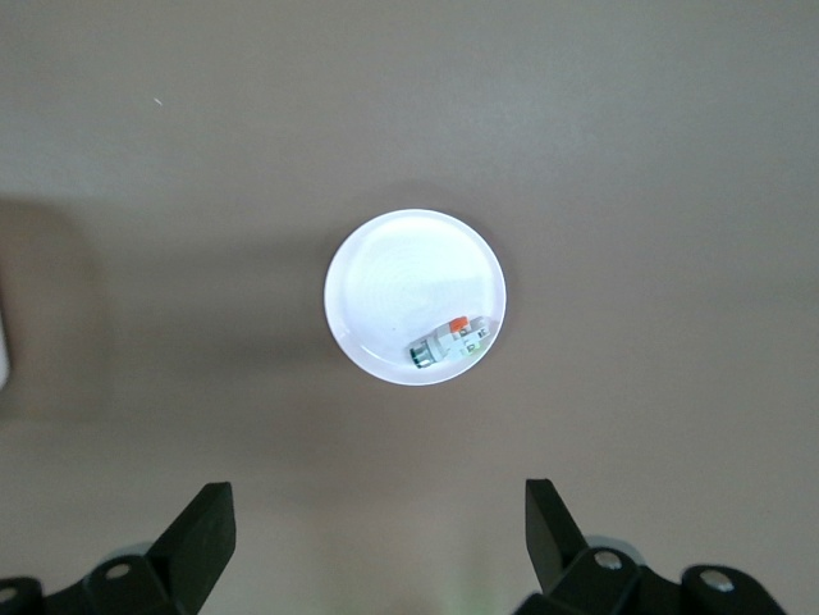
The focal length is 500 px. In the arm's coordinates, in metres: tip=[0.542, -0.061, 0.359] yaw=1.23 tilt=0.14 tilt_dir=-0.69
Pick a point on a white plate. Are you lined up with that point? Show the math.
White plate: pixel (413, 269)
Going straight down, the gripper lands at: (415, 280)
Offset right in the picture ≈ -0.001 m
Offset up in the picture ≈ 0.012 m
Picture right, in the arm's axes = (cos(yaw), sin(yaw)) = (cos(1.23), sin(1.23)) = (0.334, 0.942)
Picture up, in the arm's axes = (-sin(yaw), cos(yaw)) = (-0.942, 0.334)
Move = offset right × picture right + offset up × picture up = -0.001 × (0.334, 0.942) + 0.012 × (-0.942, 0.334) = (-0.012, 0.003) m
New position = tip + move = (0.542, -0.061) + (-0.012, 0.003) = (0.530, -0.058) m
Length of the move = √((-0.012)² + 0.003²) = 0.012 m
Lined up (within 0.02 m)? 0.012 < 0.02, so yes
